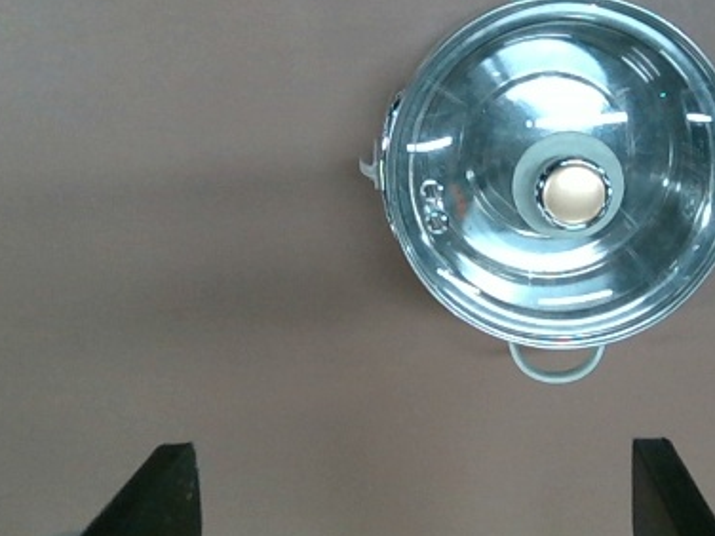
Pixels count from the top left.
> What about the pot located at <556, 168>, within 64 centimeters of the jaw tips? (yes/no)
Yes.
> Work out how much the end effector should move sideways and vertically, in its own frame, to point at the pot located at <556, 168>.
6.9 centimeters to the right; 3.7 centimeters up.
